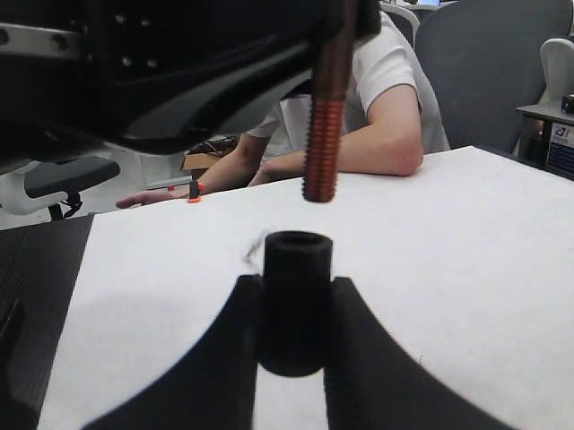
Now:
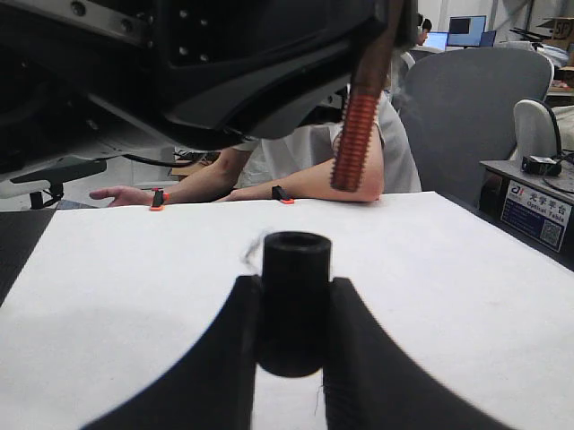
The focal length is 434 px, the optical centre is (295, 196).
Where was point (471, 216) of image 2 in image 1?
[517, 165]
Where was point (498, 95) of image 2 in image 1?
[517, 39]
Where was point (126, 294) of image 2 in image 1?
[187, 287]
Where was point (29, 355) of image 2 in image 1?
[105, 360]
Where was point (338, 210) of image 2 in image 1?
[378, 177]
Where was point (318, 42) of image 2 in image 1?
moved
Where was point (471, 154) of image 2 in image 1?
[495, 105]
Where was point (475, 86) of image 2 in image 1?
[492, 33]
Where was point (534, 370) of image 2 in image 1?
out of view
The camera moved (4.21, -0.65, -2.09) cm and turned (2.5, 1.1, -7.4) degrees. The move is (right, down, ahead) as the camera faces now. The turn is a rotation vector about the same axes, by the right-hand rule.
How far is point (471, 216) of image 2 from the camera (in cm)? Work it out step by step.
Same point in image 1: (517, 165)
Lens distortion: small
Without the rotation = (517, 165) rotated by (-2.5, -1.1, 7.4) degrees = (507, 212)
Shift in x = 507 - 471 = 36 px
Pixels from centre = 507 - 295 = 212 px
Depth = (focal length * move right - pixels from centre * move ahead) / shift = (434 * 4.21 - 212 * (-2.09)) / 36 = (1827.14 - (-443.08)) / 36 = 2270.22 / 36 = 63.1 cm
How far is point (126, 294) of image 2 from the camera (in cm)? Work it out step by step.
Same point in image 1: (187, 287)
Lens distortion: small
Without the rotation = (187, 287) rotated by (-2.5, -1.1, 7.4) degrees = (165, 292)
Shift in x = 165 - 126 = 39 px
Pixels from centre = 165 - 295 = -130 px
Depth = (focal length * move right - pixels from centre * move ahead) / shift = (434 * 4.21 - (-130) * (-2.09)) / 39 = (1827.14 - 271.7) / 39 = 1555.44 / 39 = 39.9 cm
